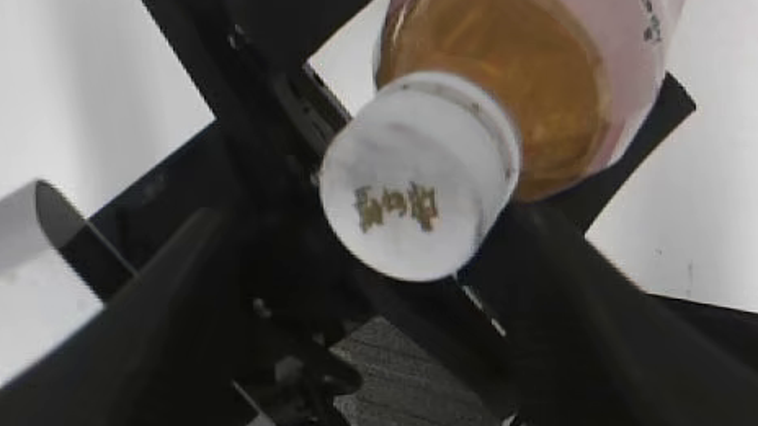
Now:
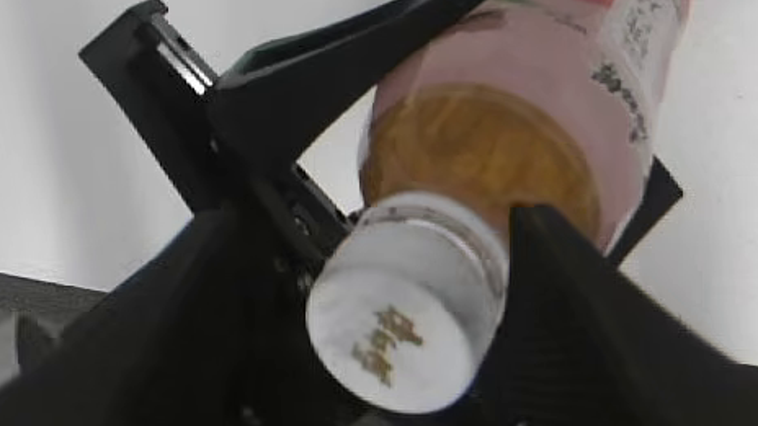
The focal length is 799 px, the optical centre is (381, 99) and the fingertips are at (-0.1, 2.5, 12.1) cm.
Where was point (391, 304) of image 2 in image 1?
[402, 163]
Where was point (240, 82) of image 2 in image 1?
out of view
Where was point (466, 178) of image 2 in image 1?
[480, 62]
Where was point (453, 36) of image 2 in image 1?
out of view
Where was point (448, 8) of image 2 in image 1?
out of view
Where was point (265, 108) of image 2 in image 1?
[284, 2]
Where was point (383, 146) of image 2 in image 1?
[400, 31]
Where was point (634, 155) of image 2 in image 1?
[648, 55]
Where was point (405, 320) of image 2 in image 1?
[415, 181]
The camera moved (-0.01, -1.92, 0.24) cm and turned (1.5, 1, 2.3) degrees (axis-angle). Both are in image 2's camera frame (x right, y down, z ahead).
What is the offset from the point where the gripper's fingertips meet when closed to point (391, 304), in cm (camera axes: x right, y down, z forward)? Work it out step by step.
Same point in image 1: (402, 163)
Lens distortion: small
Corrected for the turn = (402, 163) rotated by (-1.5, -1, -2.3) degrees = (391, 183)
Disparity in y = 183 - 304 = -121 px
Pixels from centre = 183 - 99 = 84 px
Depth = (focal length · move down - pixels from centre · move ahead) / disparity = (799 · (-1.92) - 84 · 0.24) / (-121) = (-1534.08 - 20.16) / (-121) = -1554.24 / (-121) = 12.8 cm
Right of the camera = (x - centre x) · depth / focal length = (391 - 381) · 12.8 / 799 = 0.2 cm
Down from the camera = (y - centre y) · depth / focal length = (304 - 99) · 12.8 / 799 = 3.3 cm
From the fingertips = (right, down, depth) - fingertips = (0.2, 3.3, 12.8) - (-0.1, 2.5, 12.1) = (0.3, 0.8, 0.7) cm
If I closed now, would that point be between the fingertips? yes
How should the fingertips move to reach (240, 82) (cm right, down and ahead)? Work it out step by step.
Same point in image 1: out of view, so can't triangulate
Depth ≈ 19.1 cm
Right of the camera = (x - centre x) · depth / focal length = (240 - 381) · 19.1 / 799 = -3.4 cm
Down from the camera = (y - centre y) · depth / focal length = (82 - 99) · 19.1 / 799 = -0.4 cm
From the fingertips = (right, down, depth) - fingertips = (-3.4, -0.4, 19.1) - (-0.1, 2.5, 12.1) = (-3.3, -2.9, 7.0) cm
If I closed now, would that point be between the fingertips? no
